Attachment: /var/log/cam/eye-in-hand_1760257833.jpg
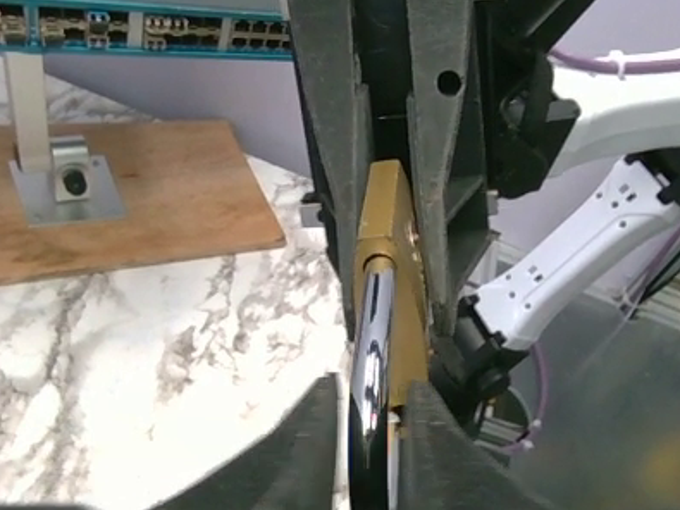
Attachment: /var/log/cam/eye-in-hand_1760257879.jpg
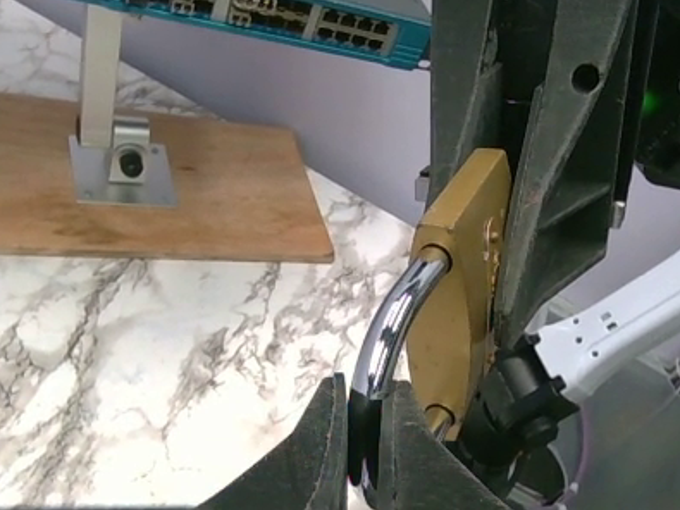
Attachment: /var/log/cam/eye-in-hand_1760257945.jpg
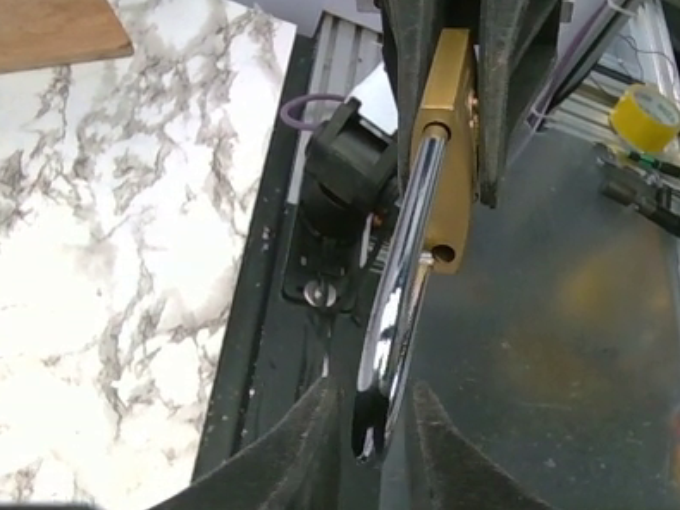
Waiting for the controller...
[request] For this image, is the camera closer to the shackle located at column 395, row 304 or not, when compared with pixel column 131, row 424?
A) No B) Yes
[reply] B
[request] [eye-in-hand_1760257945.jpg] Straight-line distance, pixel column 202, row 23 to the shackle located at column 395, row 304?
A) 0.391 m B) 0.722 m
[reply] B
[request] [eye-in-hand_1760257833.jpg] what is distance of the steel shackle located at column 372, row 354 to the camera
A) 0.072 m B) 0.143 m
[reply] B
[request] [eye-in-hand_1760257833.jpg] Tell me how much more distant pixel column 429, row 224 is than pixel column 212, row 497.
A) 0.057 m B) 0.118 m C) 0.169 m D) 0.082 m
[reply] B
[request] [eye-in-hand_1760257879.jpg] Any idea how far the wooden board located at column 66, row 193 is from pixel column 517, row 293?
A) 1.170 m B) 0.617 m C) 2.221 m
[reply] B
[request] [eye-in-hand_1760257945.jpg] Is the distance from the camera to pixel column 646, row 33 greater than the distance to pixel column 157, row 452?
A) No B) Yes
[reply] B
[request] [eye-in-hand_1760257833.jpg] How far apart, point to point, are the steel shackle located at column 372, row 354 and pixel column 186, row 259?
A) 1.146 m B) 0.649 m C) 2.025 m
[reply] B
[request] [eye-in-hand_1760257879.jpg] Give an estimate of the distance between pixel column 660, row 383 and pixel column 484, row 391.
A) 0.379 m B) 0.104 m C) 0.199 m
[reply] A
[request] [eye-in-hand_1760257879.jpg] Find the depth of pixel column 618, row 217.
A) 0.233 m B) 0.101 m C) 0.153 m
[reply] A
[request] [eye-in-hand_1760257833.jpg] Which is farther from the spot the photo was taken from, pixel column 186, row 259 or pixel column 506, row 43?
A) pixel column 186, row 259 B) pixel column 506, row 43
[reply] A
